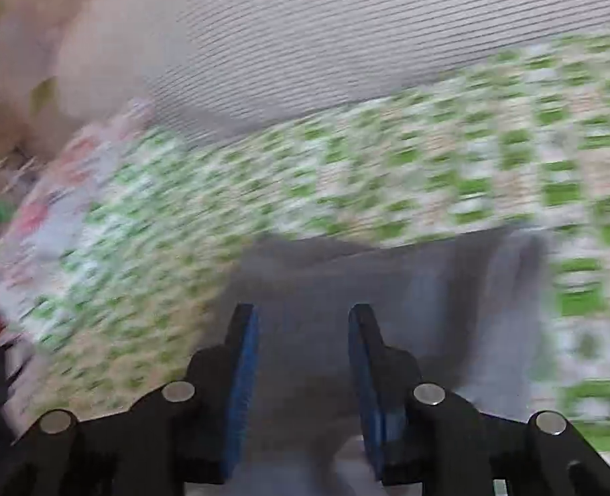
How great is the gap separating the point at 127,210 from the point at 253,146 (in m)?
0.258

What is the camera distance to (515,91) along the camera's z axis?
0.367 metres

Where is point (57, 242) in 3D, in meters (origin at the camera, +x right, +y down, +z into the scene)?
(-0.400, 0.001, 0.583)

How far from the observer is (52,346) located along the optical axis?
22.40 inches

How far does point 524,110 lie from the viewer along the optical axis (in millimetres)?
345

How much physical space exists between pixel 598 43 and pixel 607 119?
0.439ft

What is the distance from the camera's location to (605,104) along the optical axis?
28.6cm

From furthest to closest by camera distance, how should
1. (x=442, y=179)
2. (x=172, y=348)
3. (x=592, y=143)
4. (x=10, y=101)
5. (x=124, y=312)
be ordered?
(x=10, y=101) → (x=124, y=312) → (x=172, y=348) → (x=442, y=179) → (x=592, y=143)

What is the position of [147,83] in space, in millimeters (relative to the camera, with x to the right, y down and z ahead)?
(-312, -319, 725)

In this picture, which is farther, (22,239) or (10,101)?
(10,101)

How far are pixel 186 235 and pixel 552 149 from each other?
19.21 inches

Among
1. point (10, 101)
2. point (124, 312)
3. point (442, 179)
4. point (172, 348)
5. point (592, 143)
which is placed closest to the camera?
point (592, 143)

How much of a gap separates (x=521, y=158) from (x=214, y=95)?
0.560 meters

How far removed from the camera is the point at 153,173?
0.719 metres

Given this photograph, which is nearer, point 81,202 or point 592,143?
point 592,143

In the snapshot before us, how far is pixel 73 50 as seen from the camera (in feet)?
2.445

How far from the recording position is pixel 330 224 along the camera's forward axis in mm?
451

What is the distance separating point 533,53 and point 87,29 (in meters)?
0.826

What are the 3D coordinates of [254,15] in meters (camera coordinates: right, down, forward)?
(-0.078, -0.356, 0.561)

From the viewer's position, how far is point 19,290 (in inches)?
21.42

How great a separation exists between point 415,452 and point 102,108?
96.4 centimetres

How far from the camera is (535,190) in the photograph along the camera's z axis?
0.949 feet
